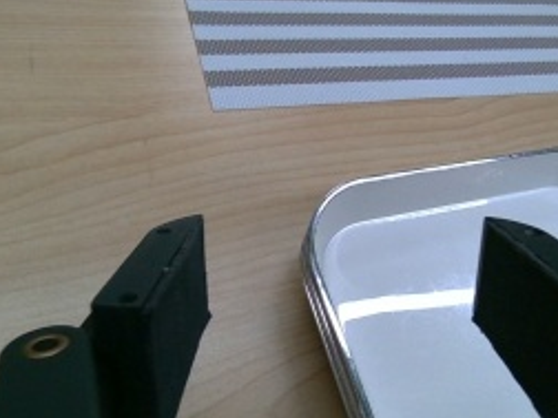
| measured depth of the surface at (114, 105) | 211mm |
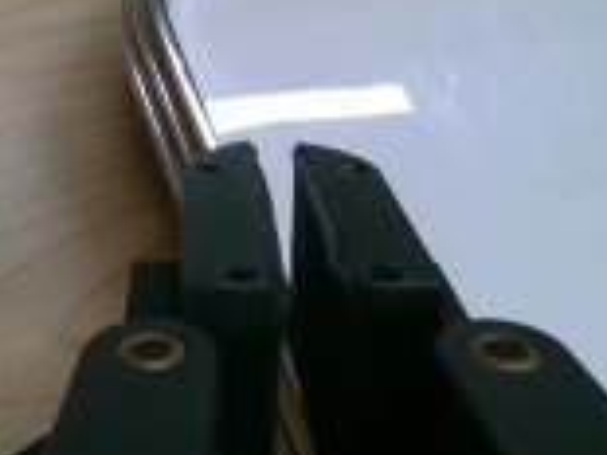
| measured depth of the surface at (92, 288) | 132mm |
